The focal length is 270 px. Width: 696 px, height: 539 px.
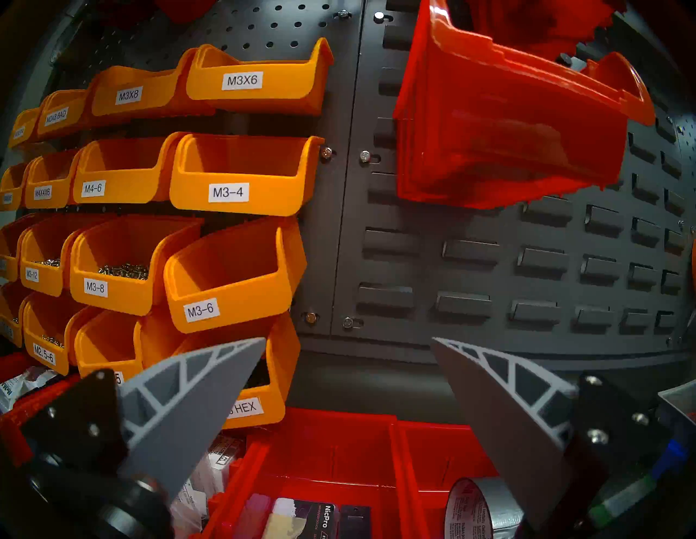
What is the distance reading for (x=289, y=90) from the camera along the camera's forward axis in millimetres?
155

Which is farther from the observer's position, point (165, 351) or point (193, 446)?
point (165, 351)

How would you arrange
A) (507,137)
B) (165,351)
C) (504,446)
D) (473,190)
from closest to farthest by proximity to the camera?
1. (504,446)
2. (507,137)
3. (473,190)
4. (165,351)

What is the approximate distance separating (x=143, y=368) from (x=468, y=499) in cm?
25.8

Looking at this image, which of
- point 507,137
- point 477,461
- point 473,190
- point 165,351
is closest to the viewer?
point 507,137

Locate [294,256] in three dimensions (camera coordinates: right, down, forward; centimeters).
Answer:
(-3.8, -1.0, 18.9)

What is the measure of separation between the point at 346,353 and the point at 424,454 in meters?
0.114

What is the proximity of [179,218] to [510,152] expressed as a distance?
25.9 cm

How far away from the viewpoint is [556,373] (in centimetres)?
24.2

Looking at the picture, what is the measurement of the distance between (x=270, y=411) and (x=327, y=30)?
1.105 feet

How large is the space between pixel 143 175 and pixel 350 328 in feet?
0.679

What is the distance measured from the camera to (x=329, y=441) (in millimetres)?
218

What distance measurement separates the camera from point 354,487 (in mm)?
217

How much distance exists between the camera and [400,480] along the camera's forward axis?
158 millimetres

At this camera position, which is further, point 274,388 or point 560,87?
point 274,388

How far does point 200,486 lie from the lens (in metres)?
0.161

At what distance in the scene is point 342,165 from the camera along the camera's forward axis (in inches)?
9.29

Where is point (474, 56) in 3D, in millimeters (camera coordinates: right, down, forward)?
(41, -69, 73)

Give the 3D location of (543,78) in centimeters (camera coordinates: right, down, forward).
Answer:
(6.6, -6.5, 7.2)

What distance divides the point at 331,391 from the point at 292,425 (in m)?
0.046

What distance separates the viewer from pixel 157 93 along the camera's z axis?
16.0 centimetres

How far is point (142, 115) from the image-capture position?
0.632 feet

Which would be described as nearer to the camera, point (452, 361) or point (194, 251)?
point (452, 361)
